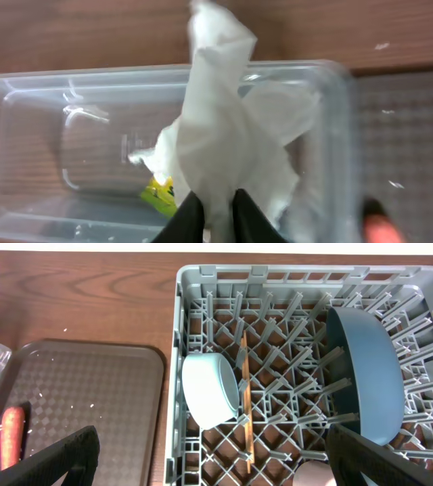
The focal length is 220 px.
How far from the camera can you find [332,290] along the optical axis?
0.45m

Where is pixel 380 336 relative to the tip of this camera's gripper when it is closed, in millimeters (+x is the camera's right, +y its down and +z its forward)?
(183, -64, 145)

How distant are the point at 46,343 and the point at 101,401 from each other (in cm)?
17.6

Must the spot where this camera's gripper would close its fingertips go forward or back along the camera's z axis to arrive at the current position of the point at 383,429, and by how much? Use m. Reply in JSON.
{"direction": "forward", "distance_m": 0.133}

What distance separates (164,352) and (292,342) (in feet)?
0.84

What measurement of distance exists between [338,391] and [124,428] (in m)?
0.38

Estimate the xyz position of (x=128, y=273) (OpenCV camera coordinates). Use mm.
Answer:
(-202, -210, 513)

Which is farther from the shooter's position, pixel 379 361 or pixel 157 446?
pixel 157 446

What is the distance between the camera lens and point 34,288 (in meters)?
0.50

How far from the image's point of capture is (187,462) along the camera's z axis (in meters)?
0.37

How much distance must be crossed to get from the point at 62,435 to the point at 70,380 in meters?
0.10

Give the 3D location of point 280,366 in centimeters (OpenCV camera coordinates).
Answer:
(12.6, 0.6, 42.4)

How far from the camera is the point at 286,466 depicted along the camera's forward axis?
362 millimetres

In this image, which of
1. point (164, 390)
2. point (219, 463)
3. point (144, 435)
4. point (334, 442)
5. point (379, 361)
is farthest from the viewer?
point (164, 390)

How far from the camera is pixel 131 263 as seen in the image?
0.52 meters

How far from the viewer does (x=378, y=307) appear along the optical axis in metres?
0.46

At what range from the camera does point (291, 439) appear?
1.225 feet

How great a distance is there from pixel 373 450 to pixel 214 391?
23.1 cm

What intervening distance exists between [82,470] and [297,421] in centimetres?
36.2

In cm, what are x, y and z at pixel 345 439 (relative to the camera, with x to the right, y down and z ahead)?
(4.9, 2.9, 8.1)

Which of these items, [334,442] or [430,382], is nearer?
[334,442]

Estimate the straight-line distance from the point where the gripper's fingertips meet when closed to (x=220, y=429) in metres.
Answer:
0.30

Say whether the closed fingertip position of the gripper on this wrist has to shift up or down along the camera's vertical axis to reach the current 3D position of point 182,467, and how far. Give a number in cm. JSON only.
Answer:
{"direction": "down", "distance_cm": 13.3}

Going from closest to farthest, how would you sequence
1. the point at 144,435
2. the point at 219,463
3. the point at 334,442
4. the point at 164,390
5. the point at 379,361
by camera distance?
the point at 334,442
the point at 379,361
the point at 219,463
the point at 144,435
the point at 164,390

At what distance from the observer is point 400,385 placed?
22.5cm

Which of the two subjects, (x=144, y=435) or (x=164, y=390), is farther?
(x=164, y=390)

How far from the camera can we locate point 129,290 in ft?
1.63
